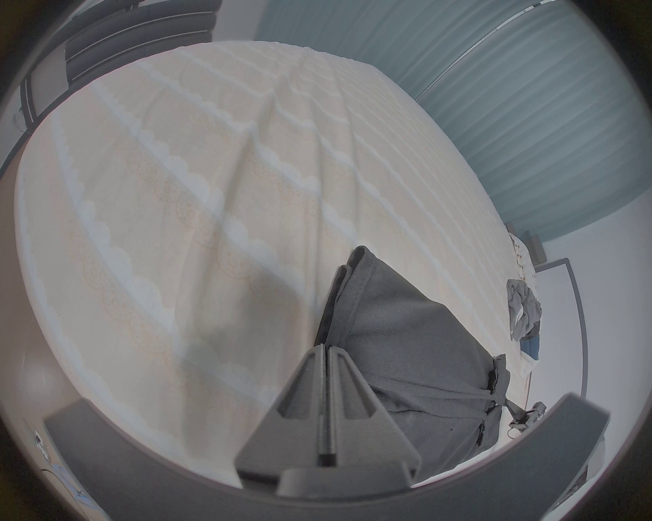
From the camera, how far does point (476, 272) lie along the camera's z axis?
308 millimetres

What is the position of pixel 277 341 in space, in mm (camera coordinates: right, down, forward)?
(-32, 54, 109)

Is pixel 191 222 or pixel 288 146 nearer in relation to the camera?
pixel 191 222

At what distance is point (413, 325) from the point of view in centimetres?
16.7

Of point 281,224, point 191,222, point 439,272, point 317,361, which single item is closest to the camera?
point 317,361

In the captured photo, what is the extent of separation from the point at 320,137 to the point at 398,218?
13.9cm

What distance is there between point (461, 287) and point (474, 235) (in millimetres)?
222

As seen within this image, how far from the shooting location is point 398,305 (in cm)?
16.0

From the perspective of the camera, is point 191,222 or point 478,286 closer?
point 191,222

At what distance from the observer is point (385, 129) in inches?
11.52

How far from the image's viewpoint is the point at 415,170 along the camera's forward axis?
0.950 ft

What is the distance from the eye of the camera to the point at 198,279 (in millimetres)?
94

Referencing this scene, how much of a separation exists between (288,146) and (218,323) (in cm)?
17.3

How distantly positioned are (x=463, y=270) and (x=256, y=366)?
0.348 metres

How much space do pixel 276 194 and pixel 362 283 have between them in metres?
0.102

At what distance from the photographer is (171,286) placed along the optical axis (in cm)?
8.6

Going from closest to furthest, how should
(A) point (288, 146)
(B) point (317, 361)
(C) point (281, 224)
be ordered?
(B) point (317, 361), (C) point (281, 224), (A) point (288, 146)

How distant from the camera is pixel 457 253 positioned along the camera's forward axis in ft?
0.911

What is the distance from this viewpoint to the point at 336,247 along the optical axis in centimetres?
15.3

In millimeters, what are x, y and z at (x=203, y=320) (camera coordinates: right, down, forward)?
(-74, 36, 91)

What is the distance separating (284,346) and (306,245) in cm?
7.7

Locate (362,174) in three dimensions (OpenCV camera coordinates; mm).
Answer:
(46, -106, 202)
